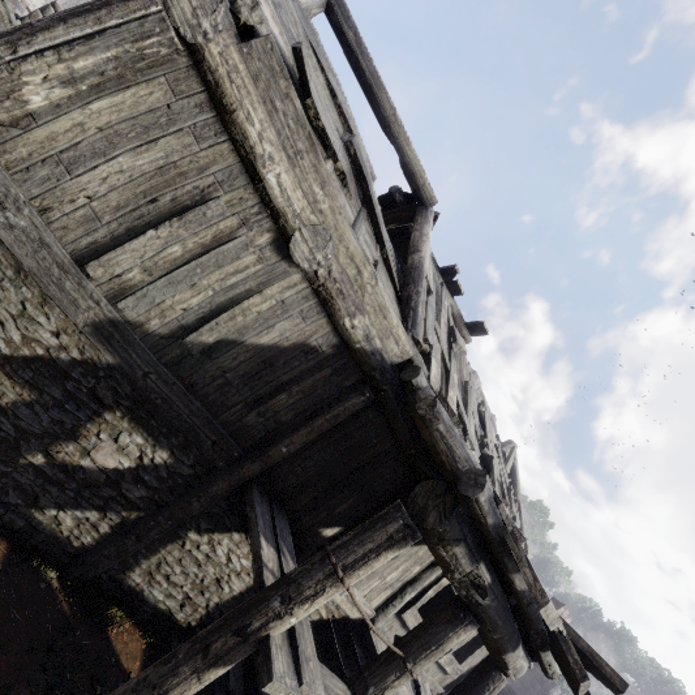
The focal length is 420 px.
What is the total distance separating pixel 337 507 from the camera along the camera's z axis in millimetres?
6915

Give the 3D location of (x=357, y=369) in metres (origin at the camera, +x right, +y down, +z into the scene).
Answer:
(0.14, 0.32, 6.06)

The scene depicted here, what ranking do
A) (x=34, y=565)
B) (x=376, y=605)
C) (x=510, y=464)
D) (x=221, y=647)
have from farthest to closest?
(x=510, y=464), (x=376, y=605), (x=34, y=565), (x=221, y=647)

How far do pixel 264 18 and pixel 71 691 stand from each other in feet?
25.4

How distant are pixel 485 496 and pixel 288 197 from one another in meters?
3.78

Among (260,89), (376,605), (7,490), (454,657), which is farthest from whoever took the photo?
(454,657)

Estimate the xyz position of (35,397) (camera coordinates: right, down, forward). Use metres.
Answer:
(-3.48, 0.55, 4.50)

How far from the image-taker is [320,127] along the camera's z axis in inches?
195

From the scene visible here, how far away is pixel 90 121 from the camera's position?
383 cm

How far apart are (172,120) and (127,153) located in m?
0.56

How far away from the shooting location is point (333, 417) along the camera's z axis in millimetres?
6064

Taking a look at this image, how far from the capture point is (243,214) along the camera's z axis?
4675 millimetres

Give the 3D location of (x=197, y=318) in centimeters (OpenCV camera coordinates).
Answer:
(-179, -34, 488)

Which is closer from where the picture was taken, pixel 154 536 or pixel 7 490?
pixel 7 490

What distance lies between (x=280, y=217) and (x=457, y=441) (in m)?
3.30

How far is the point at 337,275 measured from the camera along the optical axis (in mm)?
5277

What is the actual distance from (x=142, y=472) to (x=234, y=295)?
8.69ft

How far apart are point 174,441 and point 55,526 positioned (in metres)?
1.84

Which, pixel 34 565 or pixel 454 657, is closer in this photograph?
pixel 34 565

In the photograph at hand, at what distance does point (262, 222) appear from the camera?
479cm

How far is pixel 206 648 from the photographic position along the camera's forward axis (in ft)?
13.1

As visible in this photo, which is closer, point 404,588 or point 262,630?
point 262,630

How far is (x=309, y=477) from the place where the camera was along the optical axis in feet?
21.2
